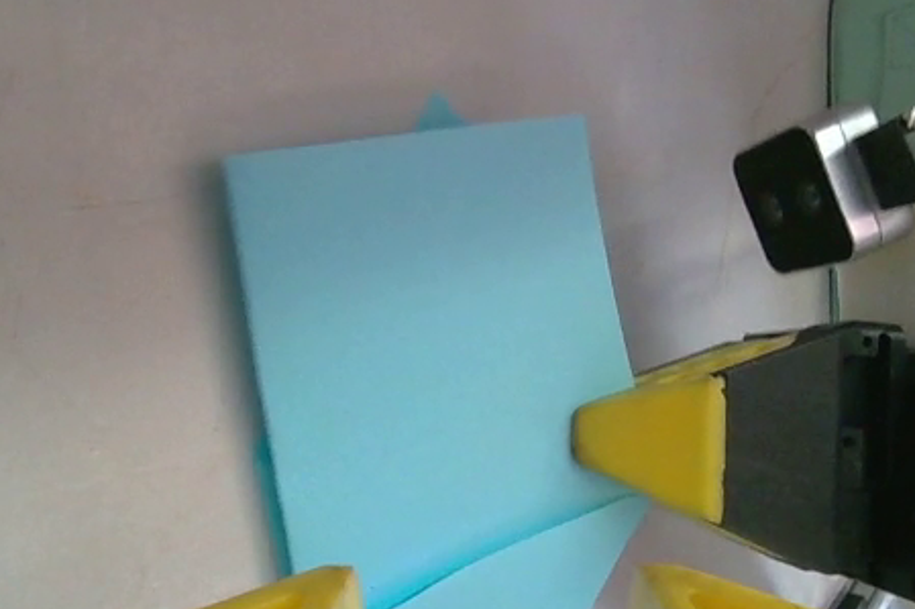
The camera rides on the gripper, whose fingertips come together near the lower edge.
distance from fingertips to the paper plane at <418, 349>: 98 millimetres
